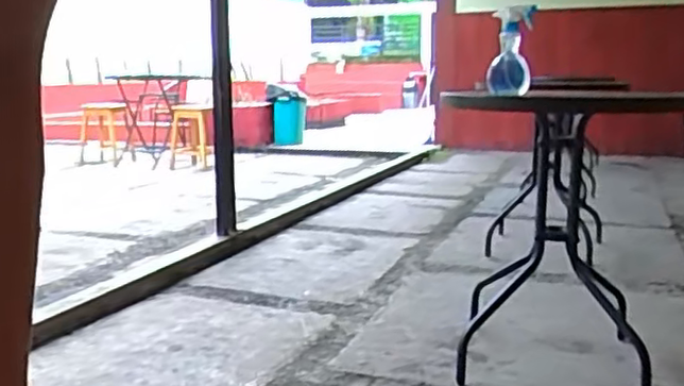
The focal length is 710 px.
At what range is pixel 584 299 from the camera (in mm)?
2350

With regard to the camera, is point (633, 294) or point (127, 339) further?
point (633, 294)

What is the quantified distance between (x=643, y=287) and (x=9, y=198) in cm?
258.7

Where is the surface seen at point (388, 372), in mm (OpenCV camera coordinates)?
(120, 466, 1840)

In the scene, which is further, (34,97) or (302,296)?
(302,296)

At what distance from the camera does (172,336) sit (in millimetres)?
2087

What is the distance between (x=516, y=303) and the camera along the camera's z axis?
274.3 cm

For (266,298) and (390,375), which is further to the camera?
(266,298)

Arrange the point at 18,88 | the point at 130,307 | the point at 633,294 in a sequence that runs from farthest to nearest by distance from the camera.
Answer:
the point at 633,294 → the point at 130,307 → the point at 18,88

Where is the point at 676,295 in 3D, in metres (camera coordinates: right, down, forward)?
(1.150, 0.352, 2.475)

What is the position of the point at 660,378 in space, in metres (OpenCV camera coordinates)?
(0.815, 0.474, 1.837)

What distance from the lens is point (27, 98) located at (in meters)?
0.382

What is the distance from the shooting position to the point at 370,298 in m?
2.501

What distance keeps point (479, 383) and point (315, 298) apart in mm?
853

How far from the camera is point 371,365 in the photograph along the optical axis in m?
1.871

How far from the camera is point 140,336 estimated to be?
6.865 ft

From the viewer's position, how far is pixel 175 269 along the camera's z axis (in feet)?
8.972

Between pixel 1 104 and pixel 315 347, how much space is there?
172.9cm

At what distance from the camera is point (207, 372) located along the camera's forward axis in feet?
6.054

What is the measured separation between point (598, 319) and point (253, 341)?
1006 millimetres

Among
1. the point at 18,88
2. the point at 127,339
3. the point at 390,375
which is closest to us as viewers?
the point at 18,88

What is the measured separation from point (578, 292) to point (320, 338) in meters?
0.903

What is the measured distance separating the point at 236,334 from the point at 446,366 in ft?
2.087
